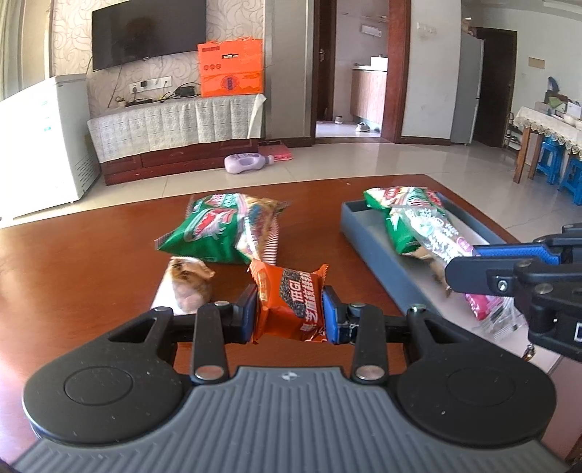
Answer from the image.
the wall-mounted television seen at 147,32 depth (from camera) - 140.9 centimeters
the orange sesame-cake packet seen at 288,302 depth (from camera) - 13.0 centimeters
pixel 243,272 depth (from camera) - 29.2 centimeters
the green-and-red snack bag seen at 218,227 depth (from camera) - 26.4 centimeters
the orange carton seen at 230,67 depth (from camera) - 148.9 centimeters
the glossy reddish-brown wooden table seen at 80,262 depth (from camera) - 28.4 centimeters
